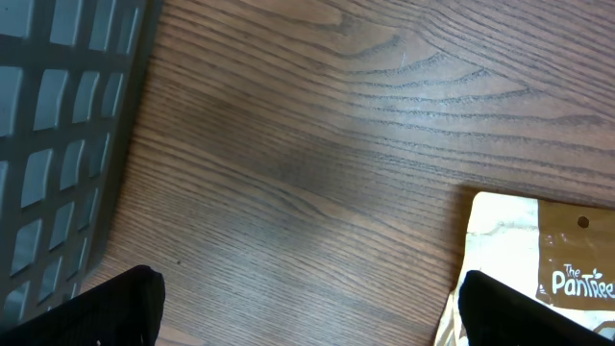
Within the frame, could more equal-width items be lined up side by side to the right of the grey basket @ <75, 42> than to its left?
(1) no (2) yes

2

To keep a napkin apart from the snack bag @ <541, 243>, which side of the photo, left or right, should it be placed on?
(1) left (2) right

1

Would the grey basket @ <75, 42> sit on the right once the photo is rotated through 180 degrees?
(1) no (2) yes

2

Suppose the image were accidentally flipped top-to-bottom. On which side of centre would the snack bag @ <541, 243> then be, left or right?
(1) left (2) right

2

